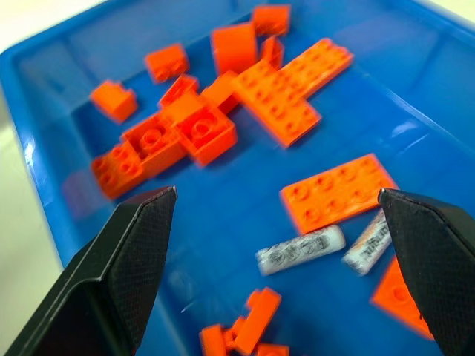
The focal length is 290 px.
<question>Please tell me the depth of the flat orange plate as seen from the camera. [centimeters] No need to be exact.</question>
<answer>Around 17 cm</answer>
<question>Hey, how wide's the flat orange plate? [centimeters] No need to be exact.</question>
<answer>Around 3 cm</answer>
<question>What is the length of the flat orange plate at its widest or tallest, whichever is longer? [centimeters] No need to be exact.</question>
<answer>Around 6 cm</answer>
